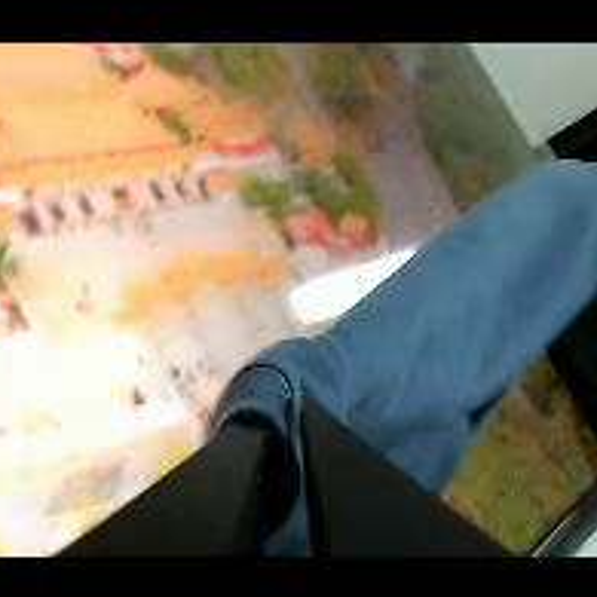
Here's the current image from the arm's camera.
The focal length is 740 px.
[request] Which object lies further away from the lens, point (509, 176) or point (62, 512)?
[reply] Point (509, 176).
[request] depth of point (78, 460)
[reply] 52.9 centimetres.
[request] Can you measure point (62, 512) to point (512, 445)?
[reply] 53.6 centimetres.
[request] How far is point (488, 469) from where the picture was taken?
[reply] 80.3 centimetres.
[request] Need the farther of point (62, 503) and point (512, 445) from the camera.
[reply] Point (512, 445).
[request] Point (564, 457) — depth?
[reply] 90.2 centimetres.
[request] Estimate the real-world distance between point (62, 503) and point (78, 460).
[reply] 3.4 centimetres.
